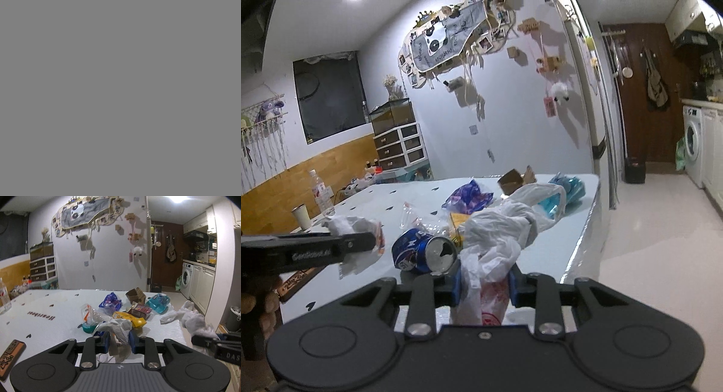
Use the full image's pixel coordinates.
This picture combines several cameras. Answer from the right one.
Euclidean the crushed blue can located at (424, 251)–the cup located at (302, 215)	851 mm
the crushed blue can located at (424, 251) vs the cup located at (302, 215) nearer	the crushed blue can
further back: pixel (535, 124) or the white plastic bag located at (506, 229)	pixel (535, 124)
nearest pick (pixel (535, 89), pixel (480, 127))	pixel (535, 89)
